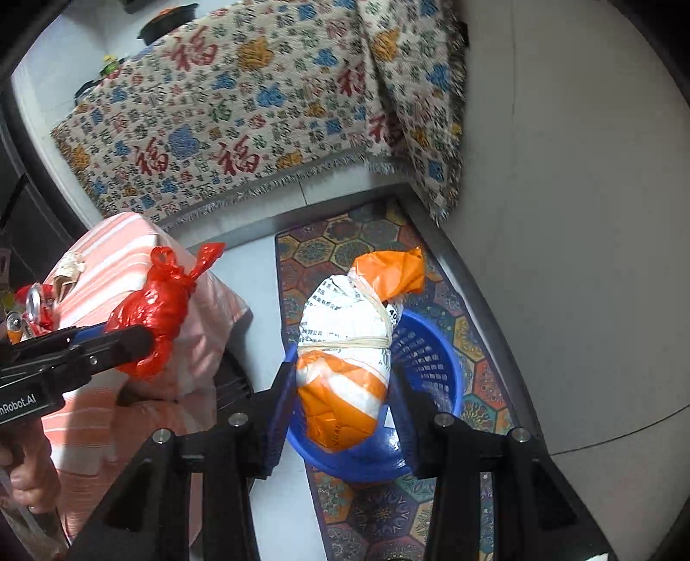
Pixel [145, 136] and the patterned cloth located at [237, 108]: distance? My estimate is 26.6 centimeters.
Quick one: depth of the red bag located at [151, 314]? That's 11.5 centimeters.
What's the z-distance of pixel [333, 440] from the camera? Around 10.5 centimeters.
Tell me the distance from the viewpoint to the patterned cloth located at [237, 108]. It's 49.9 centimeters away.
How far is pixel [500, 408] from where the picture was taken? It's roughly 46.1 centimeters from the lens.
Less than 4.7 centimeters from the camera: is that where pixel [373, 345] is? no
